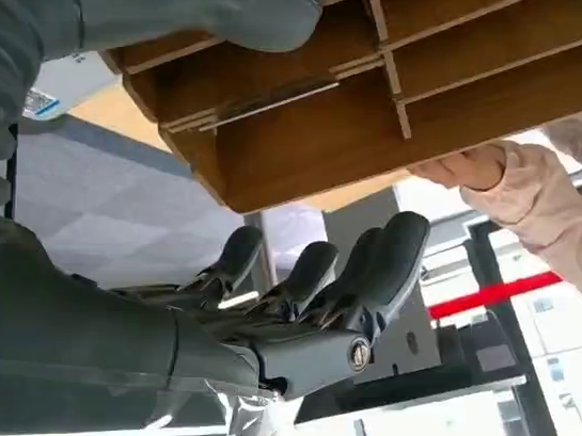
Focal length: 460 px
* **camera-to-surface at column 471, row 46 distance:** 0.198 metres
* **the rack at pixel column 422, row 71 camera distance:** 0.202 metres
* **distance camera to the surface at column 417, row 138:** 0.221 metres
